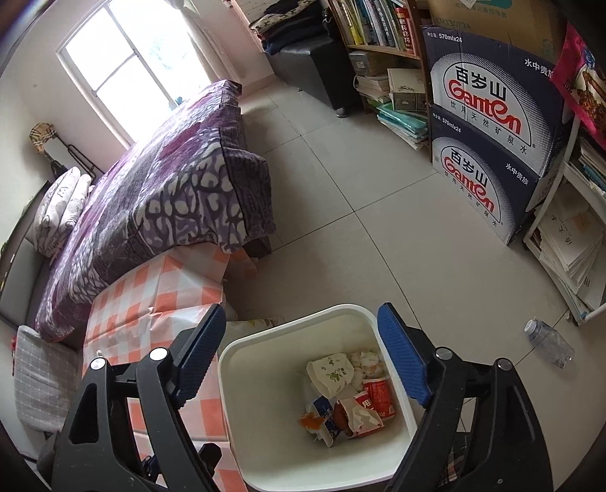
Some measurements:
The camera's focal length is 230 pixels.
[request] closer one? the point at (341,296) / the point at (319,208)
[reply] point at (341,296)
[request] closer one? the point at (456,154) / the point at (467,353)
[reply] point at (467,353)
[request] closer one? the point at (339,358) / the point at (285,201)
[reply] point at (339,358)
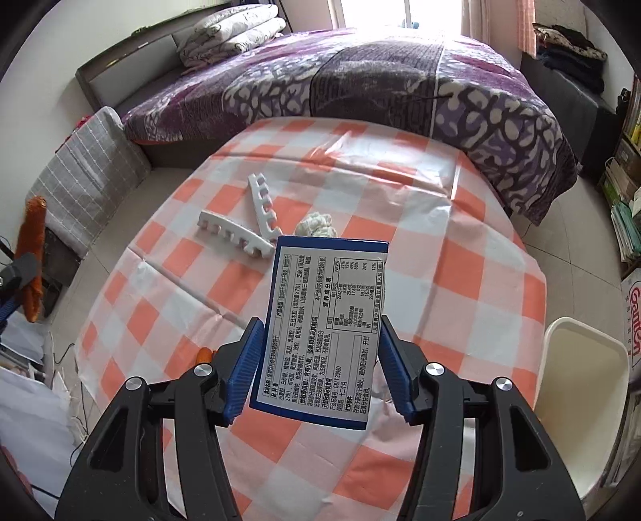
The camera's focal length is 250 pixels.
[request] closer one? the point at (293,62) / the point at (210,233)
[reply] point at (210,233)
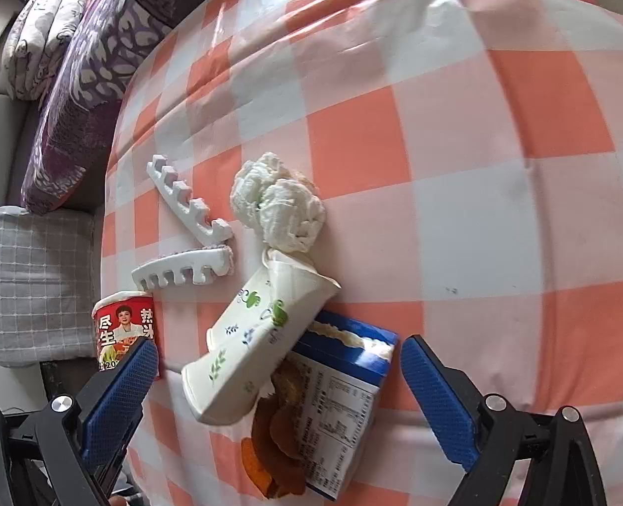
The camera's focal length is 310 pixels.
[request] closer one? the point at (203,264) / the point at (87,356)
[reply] point at (203,264)
